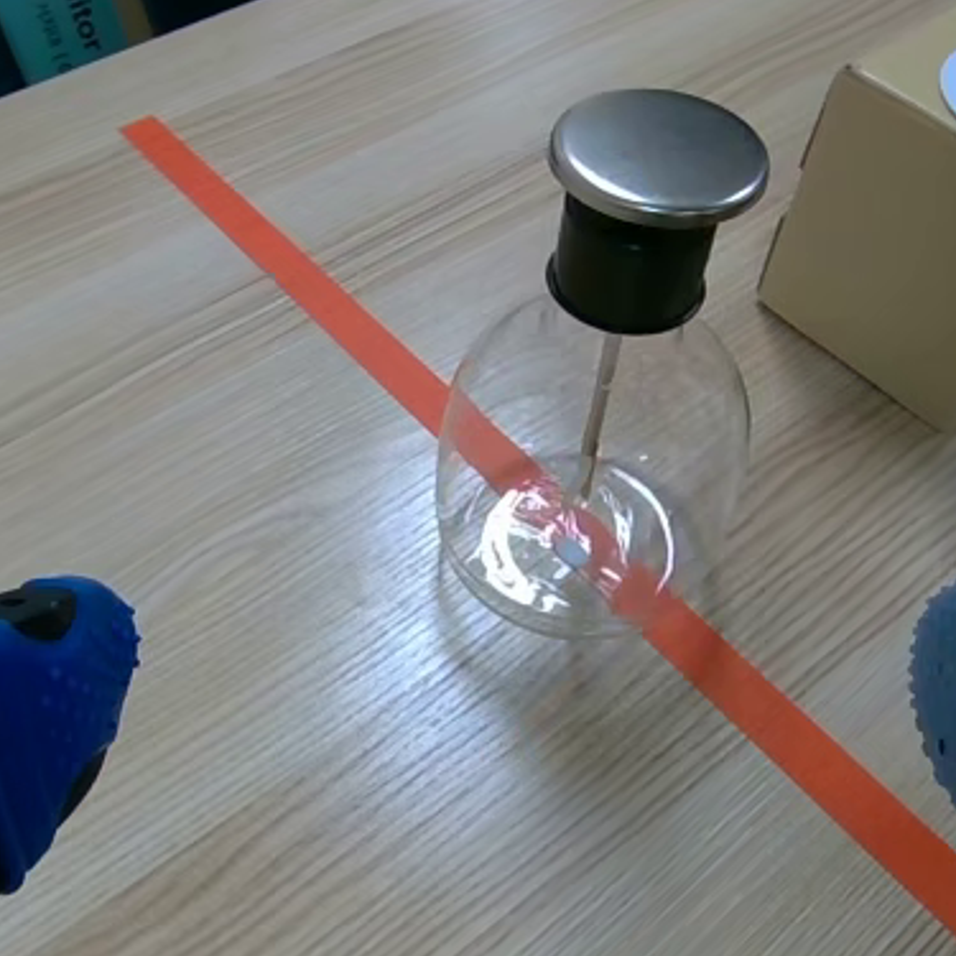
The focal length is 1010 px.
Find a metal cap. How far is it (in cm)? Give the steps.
Position in the image: (646, 156)
Opposite edges: (551, 140), (764, 176)
Span in the image = sqrt((764 - 551)**2 + (176 - 140)**2) = 216 px
Physical span ~ 4.8 cm
Distance from the camera = focal length * physical span / span in the image = 1010 * 4.8 / 216 = 22.4 cm
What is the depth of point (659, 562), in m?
0.31
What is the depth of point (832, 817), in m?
0.30
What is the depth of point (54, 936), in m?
0.28
